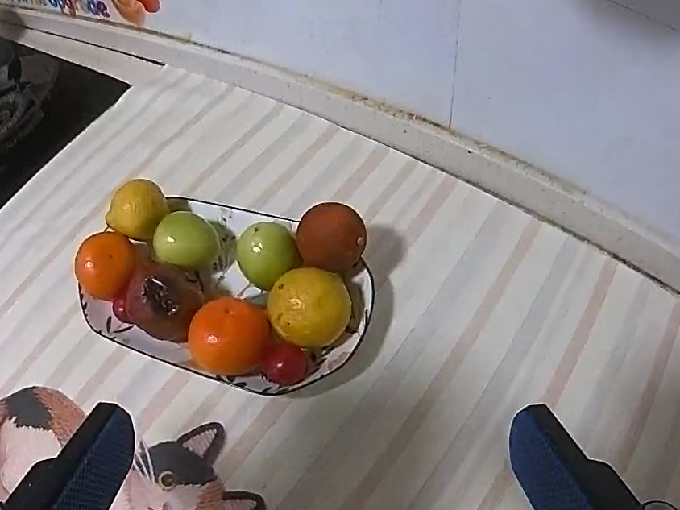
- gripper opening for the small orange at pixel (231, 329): 5.9cm
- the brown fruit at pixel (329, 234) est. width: 5.4cm
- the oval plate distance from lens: 44.3cm
